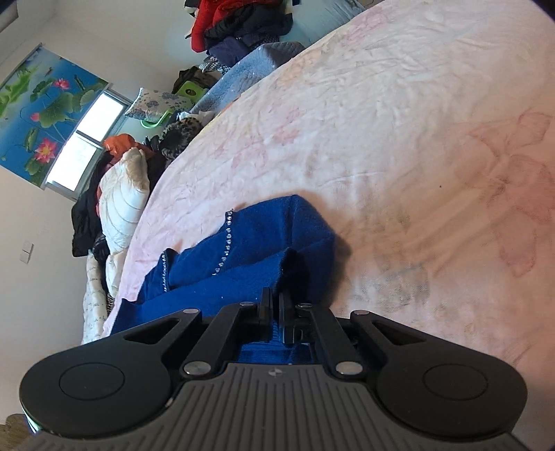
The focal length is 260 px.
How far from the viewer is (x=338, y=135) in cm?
22.0

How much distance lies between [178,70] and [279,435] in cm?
294.5

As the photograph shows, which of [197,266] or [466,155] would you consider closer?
[466,155]

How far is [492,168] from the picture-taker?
0.353 feet

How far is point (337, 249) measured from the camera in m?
0.175

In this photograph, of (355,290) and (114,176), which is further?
(114,176)

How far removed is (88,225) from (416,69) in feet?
4.023

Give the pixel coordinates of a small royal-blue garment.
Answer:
(264, 250)

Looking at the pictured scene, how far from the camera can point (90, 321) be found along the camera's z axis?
855mm

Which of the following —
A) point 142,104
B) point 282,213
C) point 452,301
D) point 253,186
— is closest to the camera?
point 452,301

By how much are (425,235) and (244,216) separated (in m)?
0.179

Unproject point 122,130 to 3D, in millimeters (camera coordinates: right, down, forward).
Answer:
(-1414, -943, 1960)

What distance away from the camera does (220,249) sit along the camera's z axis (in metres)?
0.274

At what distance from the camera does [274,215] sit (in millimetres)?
230

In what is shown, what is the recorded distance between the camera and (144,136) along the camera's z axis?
2031 mm

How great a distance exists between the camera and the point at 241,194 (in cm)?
30.5

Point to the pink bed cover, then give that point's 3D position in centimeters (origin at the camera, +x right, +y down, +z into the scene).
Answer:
[382,139], at (8.3, -7.2, 18.0)

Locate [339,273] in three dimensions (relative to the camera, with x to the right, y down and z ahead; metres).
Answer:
(0.043, 0.028, 0.166)

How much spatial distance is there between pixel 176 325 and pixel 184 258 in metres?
0.268
